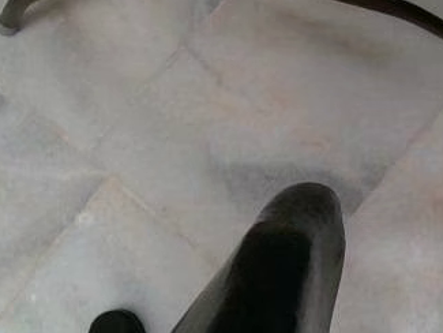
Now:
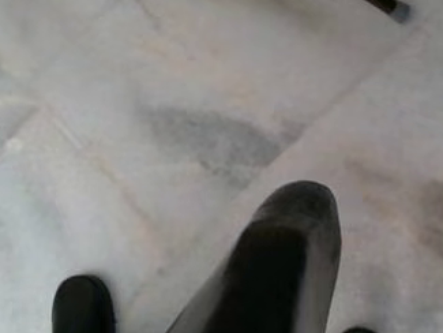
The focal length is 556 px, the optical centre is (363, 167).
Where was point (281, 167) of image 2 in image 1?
[366, 212]
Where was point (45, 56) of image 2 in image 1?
[107, 123]
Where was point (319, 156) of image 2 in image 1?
[404, 198]
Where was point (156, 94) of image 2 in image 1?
[227, 151]
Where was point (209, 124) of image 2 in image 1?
[286, 177]
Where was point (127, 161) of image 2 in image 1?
[206, 224]
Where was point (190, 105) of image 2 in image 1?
[263, 159]
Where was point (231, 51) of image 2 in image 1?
[298, 99]
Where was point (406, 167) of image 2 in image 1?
out of view
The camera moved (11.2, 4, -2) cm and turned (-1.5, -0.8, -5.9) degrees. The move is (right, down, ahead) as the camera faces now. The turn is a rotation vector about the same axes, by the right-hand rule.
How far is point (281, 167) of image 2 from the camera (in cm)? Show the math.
Same point in image 1: (366, 212)
Lens distortion: small
Corrected for the turn = (366, 212) rotated by (1.5, 0.8, 5.9) degrees = (370, 198)
Shift in x = 370 − 281 = 89 px
Pixels from centre = 370 − 363 = 7 px
Depth = (focal length × move right − pixels from centre × move ahead) ÷ shift = (556 × 11.2 − 7 × (-2)) ÷ 89 = (6227.2 − (-14)) ÷ 89 = 6241.2 ÷ 89 = 70.1 cm
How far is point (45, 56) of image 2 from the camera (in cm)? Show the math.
Same point in image 1: (107, 123)
Lens distortion: small
Corrected for the turn = (107, 123) rotated by (1.5, 0.8, 5.9) degrees = (122, 83)
Shift in x = 122 − 45 = 77 px
Pixels from centre = 122 − 363 = -241 px
Depth = (focal length × move right − pixels from centre × move ahead) ÷ shift = (556 × 11.2 − (-241) × (-2)) ÷ 77 = (6227.2 − 482) ÷ 77 = 5745.2 ÷ 77 = 74.6 cm
